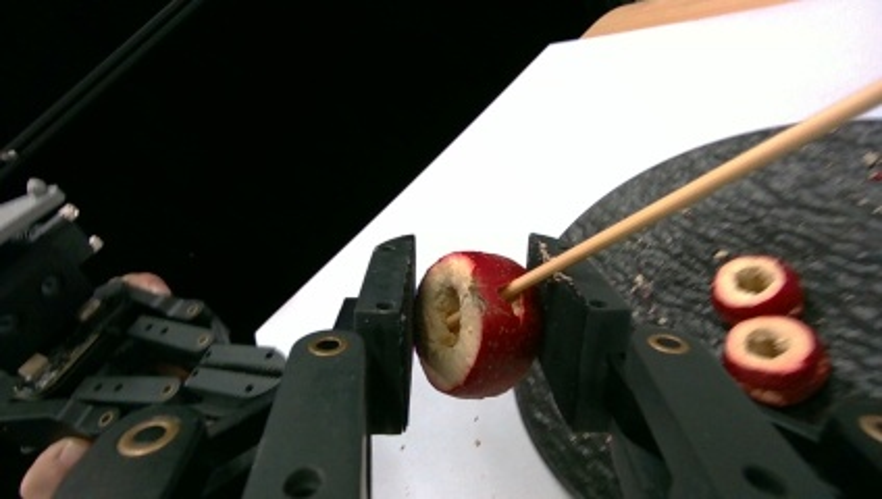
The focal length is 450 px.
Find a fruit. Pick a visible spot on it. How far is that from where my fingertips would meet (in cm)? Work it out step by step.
Where the fingertips would meet: at (475, 275), depth ≈ 11.2 cm
Fruit: at (479, 329), depth ≈ 8.6 cm
Forward = object depth - fingertip depth = 8.6 - 11.2 = -2.6 cm
Right of the fingertips ≈ -0.1 cm
Down from the fingertips ≈ 0.9 cm
Straight-line distance = √(forward² + right² + down²) = √((-2.6)² + (-0.1)² + 0.9²) = 2.8 cm
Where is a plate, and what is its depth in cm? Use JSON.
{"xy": [797, 213], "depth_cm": 20.0}
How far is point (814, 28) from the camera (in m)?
0.296
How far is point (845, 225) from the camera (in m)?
0.184
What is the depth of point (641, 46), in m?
0.429
